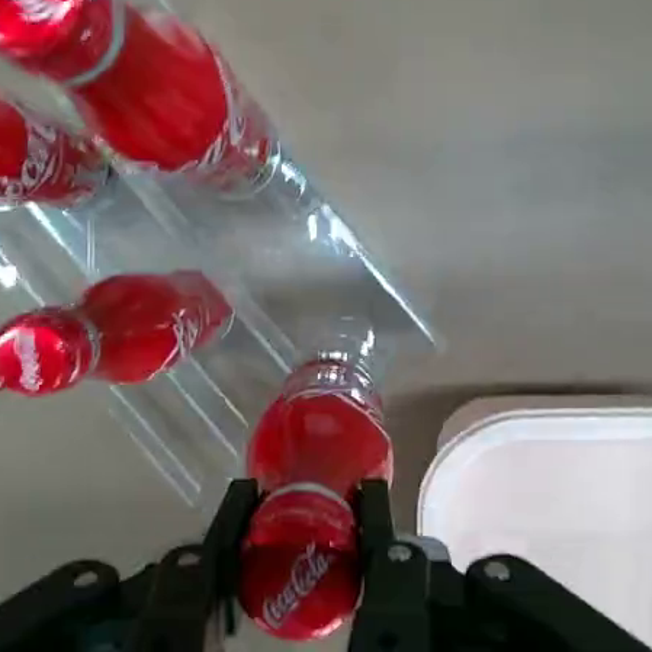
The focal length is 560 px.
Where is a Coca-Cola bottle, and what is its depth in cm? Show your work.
Pixel: (145, 82)
Edge pixels: (79, 111), (156, 15)
Apparent span = √((156 − 79)² + (111 − 15)²) = 123 px
Real span ≈ 3.6 cm
Distance from the camera = focal length × real span ÷ apparent span = 560 × 3.6 ÷ 123 = 16.4 cm
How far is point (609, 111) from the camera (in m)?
0.419
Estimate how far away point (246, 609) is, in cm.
11.8
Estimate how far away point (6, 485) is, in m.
0.486
